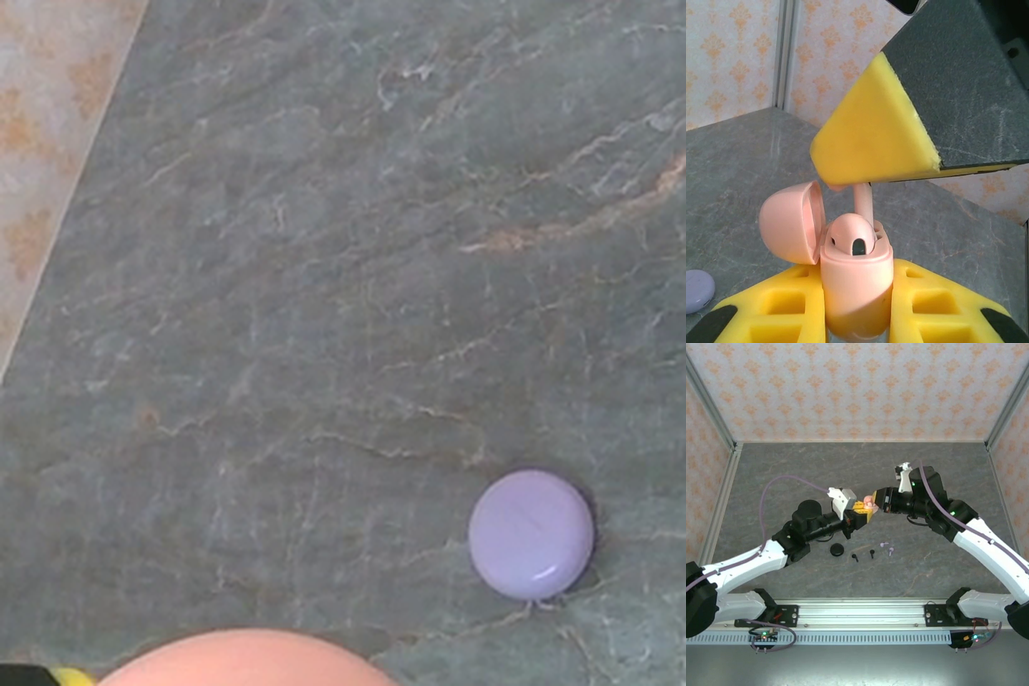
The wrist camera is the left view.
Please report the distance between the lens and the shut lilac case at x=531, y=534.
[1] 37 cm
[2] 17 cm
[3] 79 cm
1
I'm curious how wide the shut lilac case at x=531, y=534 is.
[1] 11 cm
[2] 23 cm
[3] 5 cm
3
